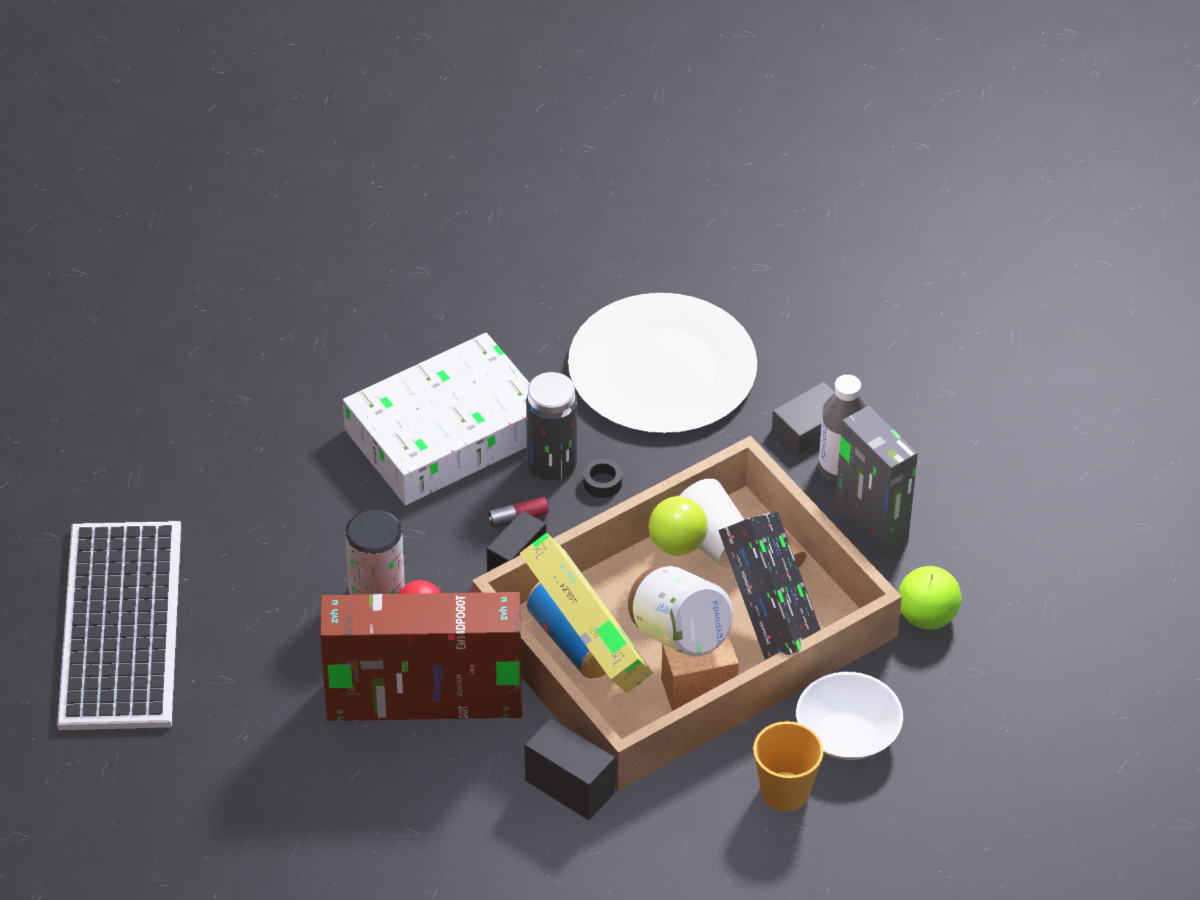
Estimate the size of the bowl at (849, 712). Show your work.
Physical span: about 10.9 cm
Opposite edges: (821, 678), (881, 750)
Span in the image = sqrt((881 - 821)^2 + (750 - 678)^2) = 94 px
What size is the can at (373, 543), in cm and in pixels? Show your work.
Physical span: about 9.8 cm
Opposite edges: (372, 510), (376, 593)
Span in the image = sqrt((376 - 372)^2 + (593 - 510)^2) = 83 px
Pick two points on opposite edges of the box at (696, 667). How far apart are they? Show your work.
Physical span: about 9.1 cm
Opposite edges: (661, 679), (735, 654)
Span in the image = sqrt((735 - 661)^2 + (679 - 654)^2) = 78 px
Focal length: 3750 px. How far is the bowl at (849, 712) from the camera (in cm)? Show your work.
Depth = focal length * physical span / span in the image = 3750 * 10.9 / 94 = 434.8 cm
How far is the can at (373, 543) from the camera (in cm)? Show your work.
Depth = focal length * physical span / span in the image = 3750 * 9.8 / 83 = 442.8 cm
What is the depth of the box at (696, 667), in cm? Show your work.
Depth = focal length * physical span / span in the image = 3750 * 9.1 / 78 = 437.5 cm
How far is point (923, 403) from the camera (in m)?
4.660
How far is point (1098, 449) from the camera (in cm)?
461.3
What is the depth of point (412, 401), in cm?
457.9
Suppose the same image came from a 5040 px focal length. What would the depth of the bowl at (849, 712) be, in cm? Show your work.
Depth = focal length * physical span / span in the image = 5040 * 10.9 / 94 = 584.4 cm
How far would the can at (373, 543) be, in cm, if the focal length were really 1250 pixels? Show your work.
Depth = focal length * physical span / span in the image = 1250 * 9.8 / 83 = 147.6 cm
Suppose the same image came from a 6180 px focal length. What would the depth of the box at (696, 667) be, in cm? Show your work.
Depth = focal length * physical span / span in the image = 6180 * 9.1 / 78 = 721.0 cm
